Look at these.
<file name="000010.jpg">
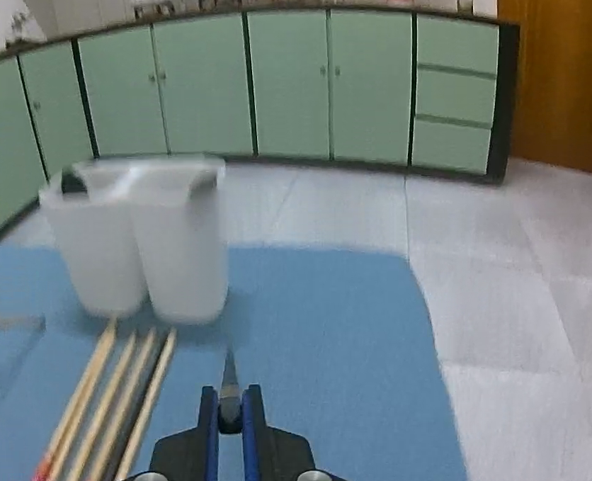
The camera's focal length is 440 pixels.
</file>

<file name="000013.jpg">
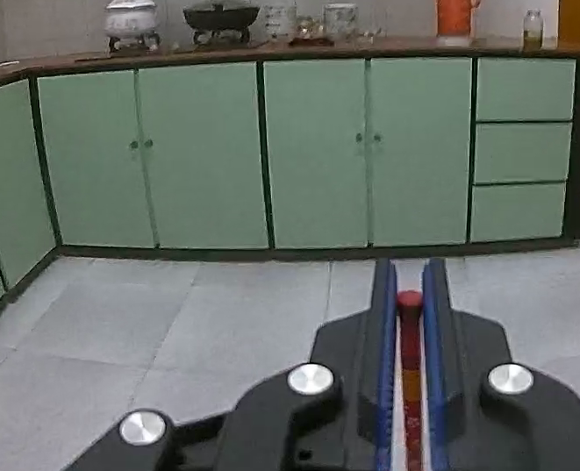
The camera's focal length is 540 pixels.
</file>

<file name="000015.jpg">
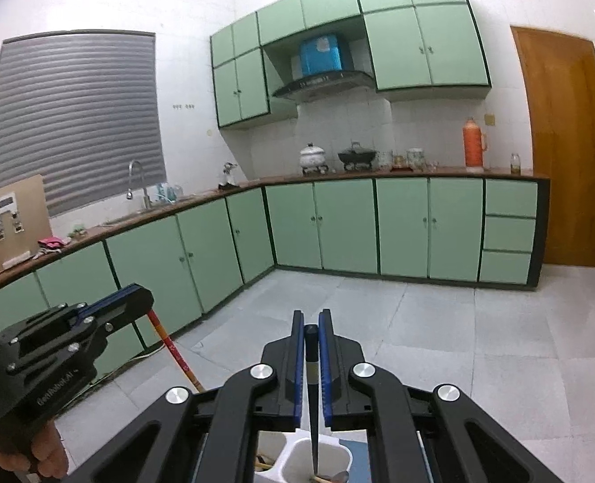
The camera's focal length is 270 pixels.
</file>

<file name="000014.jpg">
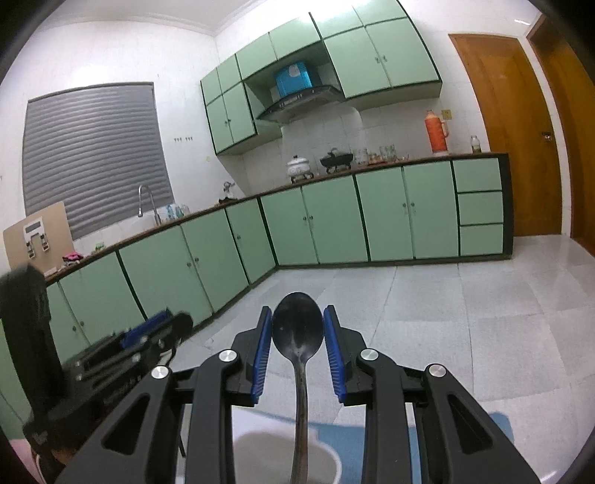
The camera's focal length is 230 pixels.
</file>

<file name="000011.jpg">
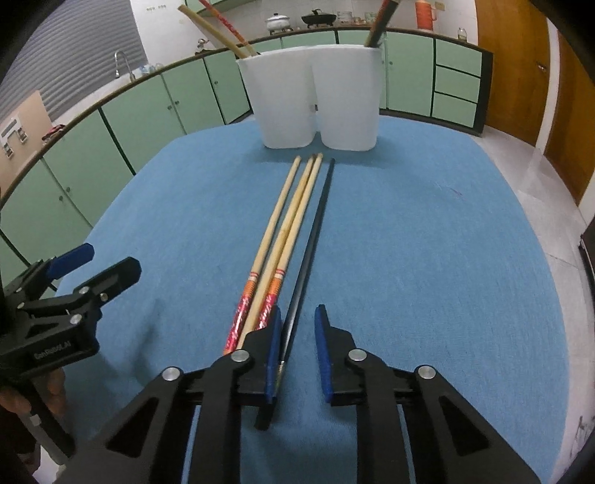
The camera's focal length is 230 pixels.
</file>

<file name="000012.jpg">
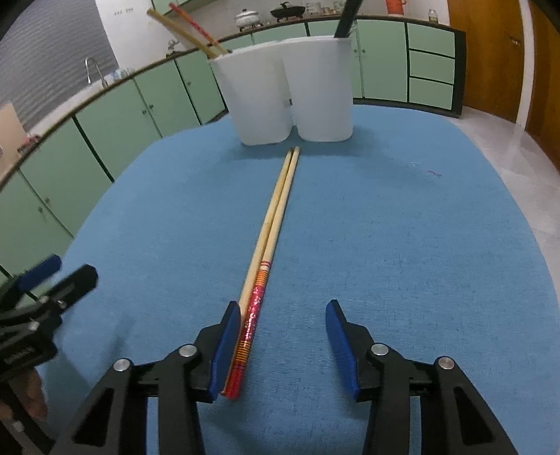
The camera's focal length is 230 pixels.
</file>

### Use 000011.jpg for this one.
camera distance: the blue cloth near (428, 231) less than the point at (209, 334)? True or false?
false

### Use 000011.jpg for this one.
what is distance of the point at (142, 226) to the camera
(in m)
0.22

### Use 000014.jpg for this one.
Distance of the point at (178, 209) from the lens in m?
1.90

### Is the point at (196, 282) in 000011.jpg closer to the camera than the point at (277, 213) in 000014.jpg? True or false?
true

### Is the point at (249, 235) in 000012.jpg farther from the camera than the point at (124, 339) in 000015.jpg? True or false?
false

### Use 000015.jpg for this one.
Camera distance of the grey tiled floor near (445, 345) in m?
1.16

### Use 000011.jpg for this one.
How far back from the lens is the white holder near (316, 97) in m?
0.20

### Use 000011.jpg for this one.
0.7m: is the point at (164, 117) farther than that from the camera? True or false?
true

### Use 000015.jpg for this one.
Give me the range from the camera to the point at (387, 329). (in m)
1.39

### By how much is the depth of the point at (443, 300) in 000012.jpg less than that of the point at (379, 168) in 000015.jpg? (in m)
1.83

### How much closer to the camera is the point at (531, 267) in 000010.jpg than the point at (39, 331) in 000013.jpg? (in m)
0.31

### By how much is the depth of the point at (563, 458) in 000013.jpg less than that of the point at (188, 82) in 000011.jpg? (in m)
1.11

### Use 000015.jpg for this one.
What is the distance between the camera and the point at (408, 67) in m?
1.42

